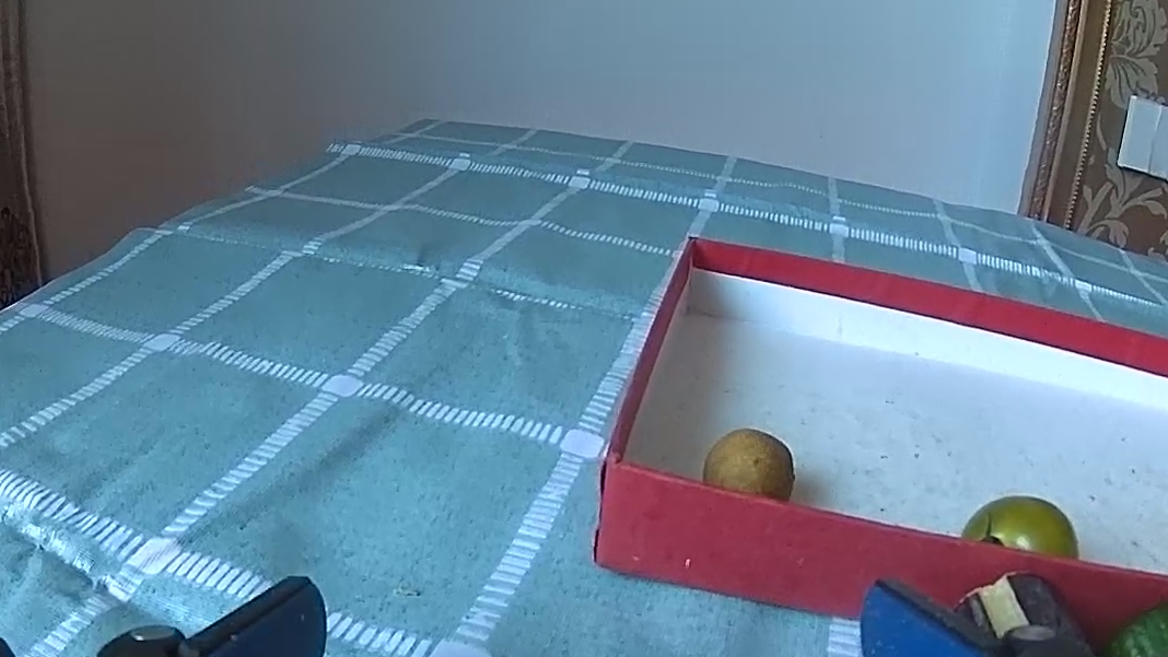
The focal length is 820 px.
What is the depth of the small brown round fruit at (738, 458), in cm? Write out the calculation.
True span ~ 2.5 cm
Opposite edges: (708, 453), (792, 469)
Apparent span = sqrt((792 - 708)**2 + (469 - 453)**2) = 86 px
Depth = focal length * true span / apparent span = 820 * 2.5 / 86 = 23.8 cm
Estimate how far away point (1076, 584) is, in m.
0.177
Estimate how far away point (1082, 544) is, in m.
0.238
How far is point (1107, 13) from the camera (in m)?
0.727
